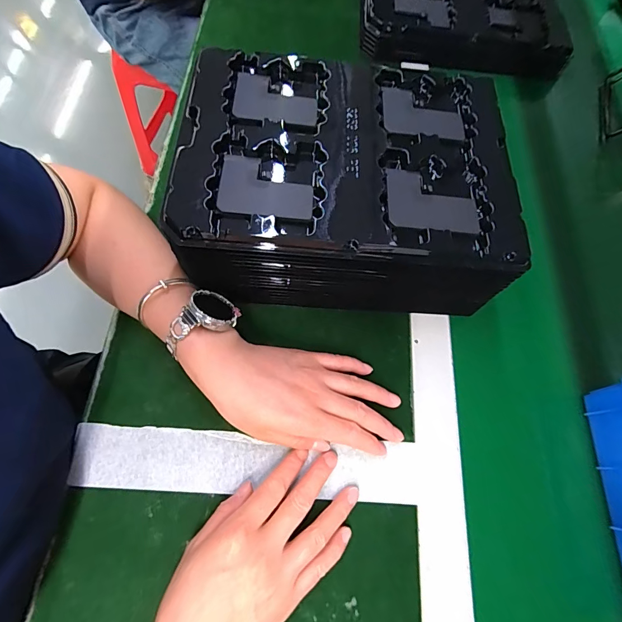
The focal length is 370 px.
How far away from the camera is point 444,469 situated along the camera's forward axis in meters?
0.333

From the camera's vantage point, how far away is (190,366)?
307 mm

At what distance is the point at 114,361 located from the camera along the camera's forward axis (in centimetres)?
35.4

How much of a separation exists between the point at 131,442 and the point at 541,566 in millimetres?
403

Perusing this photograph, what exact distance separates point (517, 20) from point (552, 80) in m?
0.098

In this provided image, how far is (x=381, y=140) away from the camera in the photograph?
329mm

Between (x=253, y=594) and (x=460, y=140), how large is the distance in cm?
40.4

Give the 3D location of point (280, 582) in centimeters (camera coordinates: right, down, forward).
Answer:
(-2.2, 19.3, 26.5)

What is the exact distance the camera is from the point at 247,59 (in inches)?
13.94

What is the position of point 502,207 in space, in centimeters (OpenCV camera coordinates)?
(15.6, -8.5, 30.5)

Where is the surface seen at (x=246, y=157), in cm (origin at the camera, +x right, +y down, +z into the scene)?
(-5.4, -13.0, 31.7)

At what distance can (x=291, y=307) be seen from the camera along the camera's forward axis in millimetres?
381

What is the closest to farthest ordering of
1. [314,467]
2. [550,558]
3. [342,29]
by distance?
[314,467], [550,558], [342,29]

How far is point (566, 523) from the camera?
1.185ft

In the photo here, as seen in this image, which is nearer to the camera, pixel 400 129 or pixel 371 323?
pixel 400 129

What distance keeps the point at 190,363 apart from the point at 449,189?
26.3 cm

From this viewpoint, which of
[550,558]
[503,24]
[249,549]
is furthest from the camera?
[503,24]

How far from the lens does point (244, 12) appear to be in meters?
0.573

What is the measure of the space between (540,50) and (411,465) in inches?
22.64

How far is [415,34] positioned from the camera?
510 millimetres

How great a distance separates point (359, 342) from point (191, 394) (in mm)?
169

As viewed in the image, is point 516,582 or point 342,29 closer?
point 516,582

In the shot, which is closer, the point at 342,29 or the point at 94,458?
the point at 94,458
